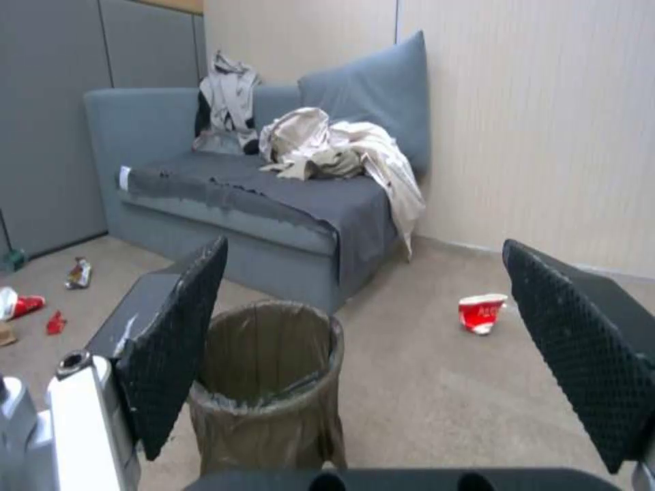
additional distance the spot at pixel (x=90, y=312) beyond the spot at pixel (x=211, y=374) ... 0.6 m
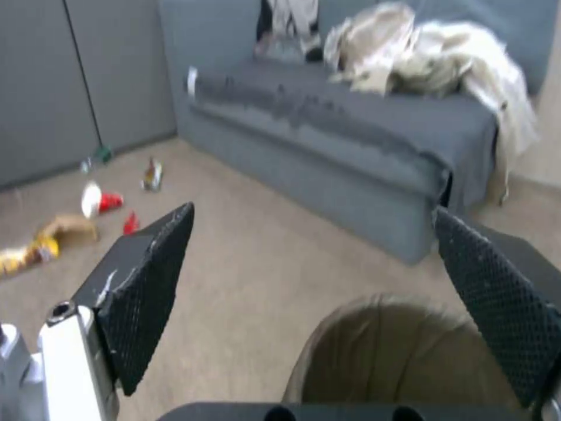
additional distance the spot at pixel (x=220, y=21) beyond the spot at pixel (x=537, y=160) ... 0.4 m
